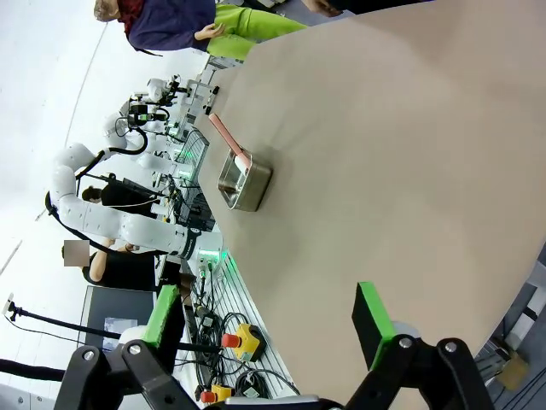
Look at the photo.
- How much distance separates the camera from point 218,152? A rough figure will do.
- approx. 107 centimetres
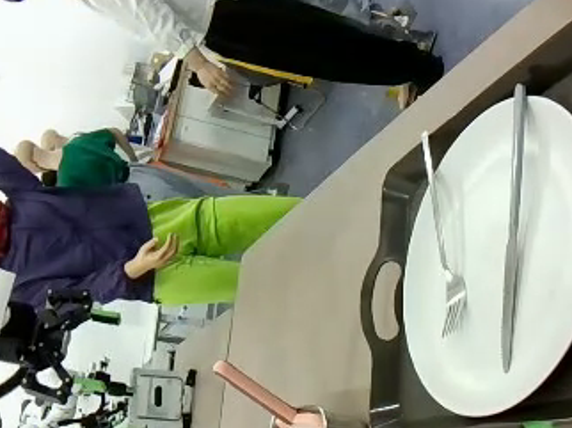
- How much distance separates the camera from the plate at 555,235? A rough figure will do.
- approx. 43 centimetres
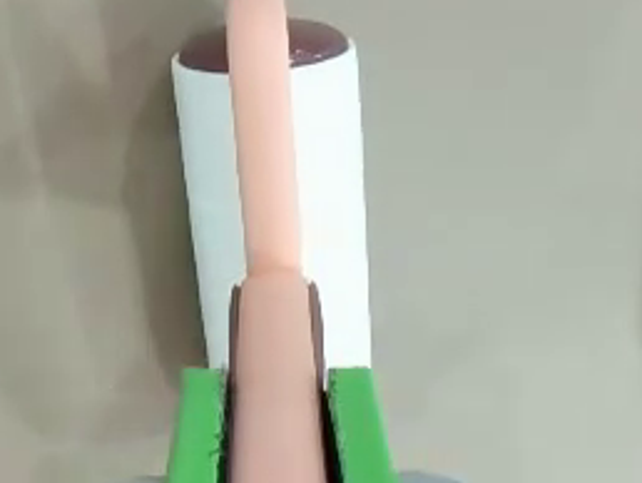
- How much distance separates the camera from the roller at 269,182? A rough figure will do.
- approx. 17 centimetres
